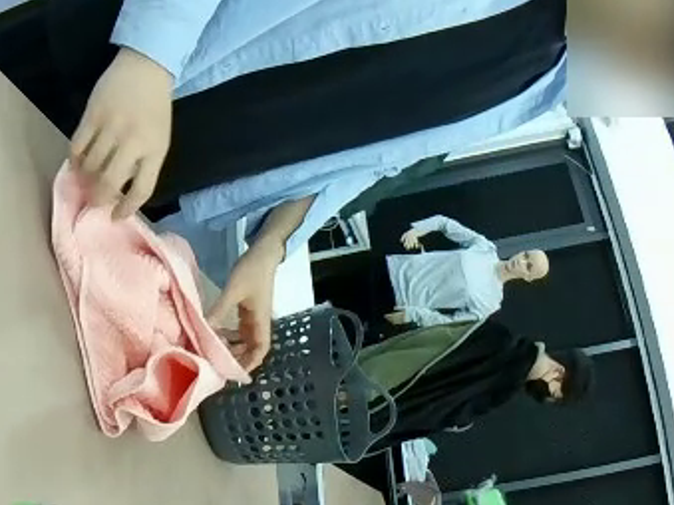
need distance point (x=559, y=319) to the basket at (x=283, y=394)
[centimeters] 464.3 cm
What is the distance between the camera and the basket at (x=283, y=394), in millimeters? 937 mm
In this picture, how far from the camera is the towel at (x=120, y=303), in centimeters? 73.9 cm
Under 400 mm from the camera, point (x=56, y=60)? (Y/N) N
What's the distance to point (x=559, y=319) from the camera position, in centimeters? 523.0 cm
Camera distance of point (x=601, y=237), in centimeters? 541.0 cm
